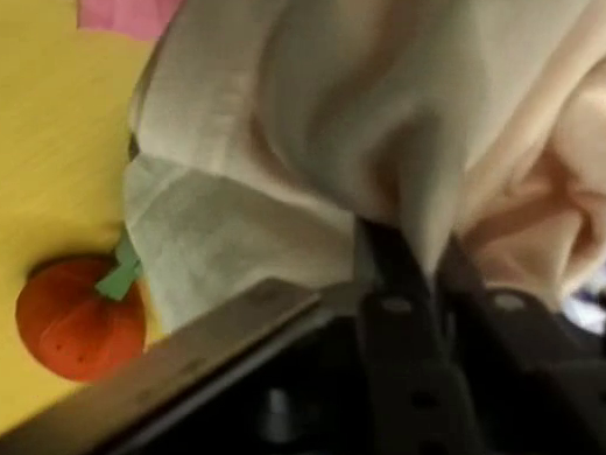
> At what distance from the camera does the pumpkin at (82, 319) appear? Report lengths in centimetres. No need to be exact.
51 cm
> At what distance from the camera does pixel (96, 132) appear? Report lengths in centimetres. No need to be exact.
48 cm
> the camera and pixel (480, 15) more than 7 cm apart? Return a boolean.
true
> how much further is pixel (450, 105) than pixel (211, 373) from the cam
Report lengths in centimetres. No need to be exact.
3 cm
